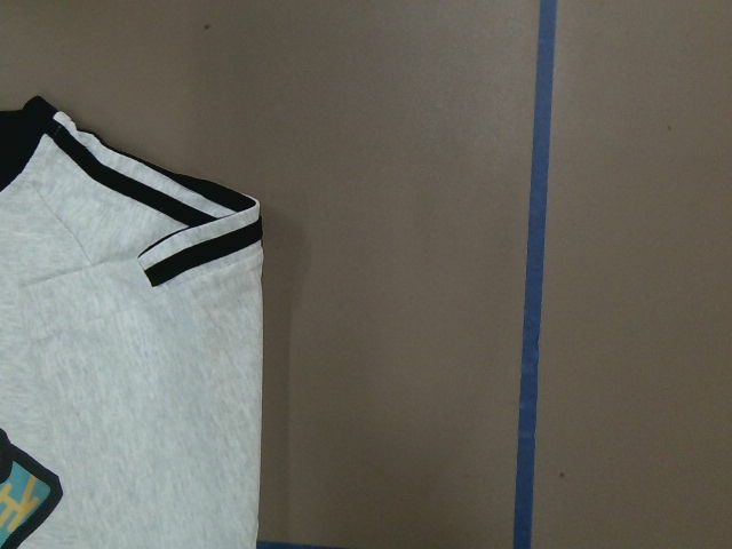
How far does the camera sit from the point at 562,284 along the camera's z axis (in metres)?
0.315

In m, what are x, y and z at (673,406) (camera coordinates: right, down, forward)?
(0.177, 0.078, 0.306)

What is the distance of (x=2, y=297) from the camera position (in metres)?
0.335

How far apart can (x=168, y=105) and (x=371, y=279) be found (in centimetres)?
17.2

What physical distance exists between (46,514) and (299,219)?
9.31 inches

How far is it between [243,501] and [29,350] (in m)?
0.166

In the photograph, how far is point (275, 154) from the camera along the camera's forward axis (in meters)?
0.332

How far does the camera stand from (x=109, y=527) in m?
0.316

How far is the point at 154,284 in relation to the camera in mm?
306

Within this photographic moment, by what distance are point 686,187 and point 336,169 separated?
0.210 meters

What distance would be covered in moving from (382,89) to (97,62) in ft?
0.614

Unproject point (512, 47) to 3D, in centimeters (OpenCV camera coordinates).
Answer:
(9.0, -14.0, 32.8)

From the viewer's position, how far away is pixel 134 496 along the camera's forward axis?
316 millimetres

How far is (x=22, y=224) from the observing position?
1.106 ft

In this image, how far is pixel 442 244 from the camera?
32.1cm

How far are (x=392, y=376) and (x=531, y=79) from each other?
0.201 meters

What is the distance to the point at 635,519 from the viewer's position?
0.991ft

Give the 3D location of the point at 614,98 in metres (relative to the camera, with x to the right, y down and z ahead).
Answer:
(0.151, -0.106, 0.322)
